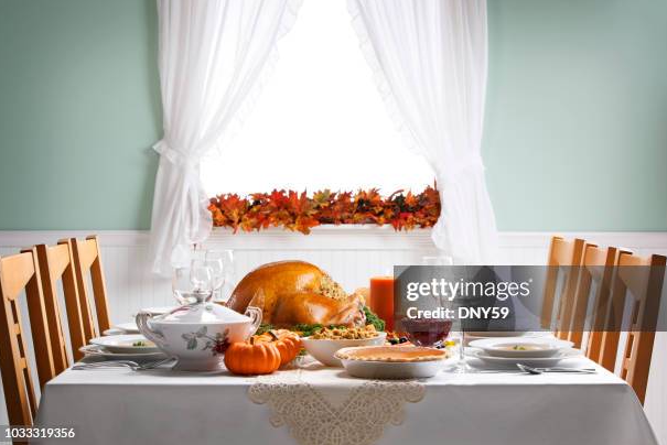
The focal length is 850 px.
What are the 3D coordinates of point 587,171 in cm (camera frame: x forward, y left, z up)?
(396, -118, 24)

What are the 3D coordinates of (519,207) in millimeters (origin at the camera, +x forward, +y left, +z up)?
(3956, -866, 69)

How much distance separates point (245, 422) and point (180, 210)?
7.55 ft

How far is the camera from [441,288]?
6.00ft

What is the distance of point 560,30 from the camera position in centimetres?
393

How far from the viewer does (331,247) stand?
3875 millimetres

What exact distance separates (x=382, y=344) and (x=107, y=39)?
2.55 metres

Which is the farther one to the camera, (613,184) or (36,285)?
(613,184)

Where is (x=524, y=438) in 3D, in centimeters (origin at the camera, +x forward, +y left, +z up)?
(153, -34, -39)

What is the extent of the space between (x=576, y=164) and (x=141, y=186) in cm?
200

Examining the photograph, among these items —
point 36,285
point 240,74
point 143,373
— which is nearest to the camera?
point 143,373

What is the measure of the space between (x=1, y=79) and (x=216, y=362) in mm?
2641

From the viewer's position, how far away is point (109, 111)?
12.6 feet

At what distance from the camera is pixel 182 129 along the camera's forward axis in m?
3.76

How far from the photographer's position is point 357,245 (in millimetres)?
3881

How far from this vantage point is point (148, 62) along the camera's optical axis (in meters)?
3.84

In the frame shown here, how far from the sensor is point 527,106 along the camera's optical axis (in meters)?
3.94

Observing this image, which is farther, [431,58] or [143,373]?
[431,58]

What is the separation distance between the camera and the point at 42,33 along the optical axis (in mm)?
3834

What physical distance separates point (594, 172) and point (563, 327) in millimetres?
1399

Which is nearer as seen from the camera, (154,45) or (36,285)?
(36,285)

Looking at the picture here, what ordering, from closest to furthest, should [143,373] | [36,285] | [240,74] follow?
[143,373]
[36,285]
[240,74]

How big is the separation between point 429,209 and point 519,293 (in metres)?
0.69
